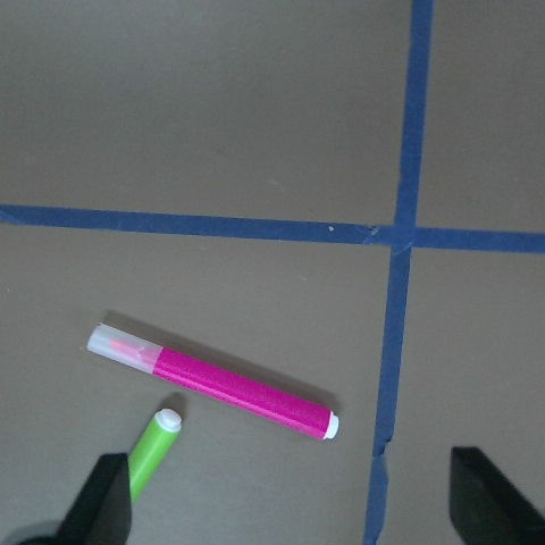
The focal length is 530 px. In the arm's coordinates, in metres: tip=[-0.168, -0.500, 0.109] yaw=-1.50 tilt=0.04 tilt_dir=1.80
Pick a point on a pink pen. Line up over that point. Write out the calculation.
Pink pen: at (307, 417)
Spot straight below the gripper: (280, 365)
Offset right in the image ≈ 0.012 m
Offset up in the image ≈ -0.023 m
Image right, in the arm's axes = (cos(yaw), sin(yaw)) = (cos(-1.50), sin(-1.50)) = (0.071, -0.997)
Image up, in the arm's axes = (-sin(yaw), cos(yaw)) = (0.997, 0.071)
Move = offset right · image right + offset up · image up = 0.012 · (0.071, -0.997) + (-0.023) · (0.997, 0.071) = (-0.022, -0.014) m
Goal = tip + move = (-0.168, -0.500) + (-0.022, -0.014) = (-0.190, -0.514) m
Distance to move = √((-0.022)² + (-0.014)²) = 0.026 m
Lined up before moving (within 0.02 m)? 0.026 ≥ 0.02, so no
